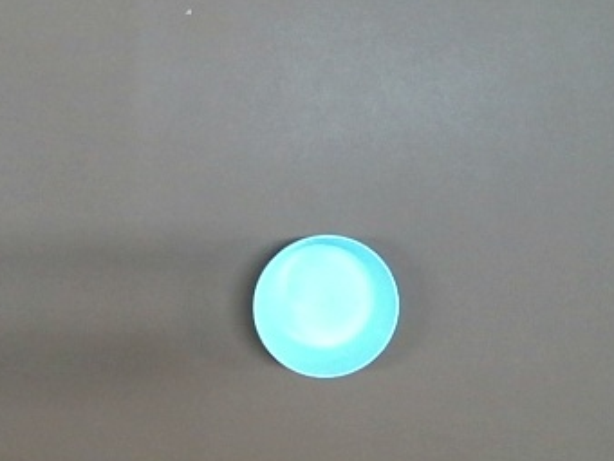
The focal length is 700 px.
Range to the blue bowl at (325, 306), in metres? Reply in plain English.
Along the camera's viewing axis, the blue bowl at (325, 306) is 0.613 metres out.
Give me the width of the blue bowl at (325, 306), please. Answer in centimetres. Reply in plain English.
To fit around the blue bowl at (325, 306), the fingers should spread 12.3 centimetres.
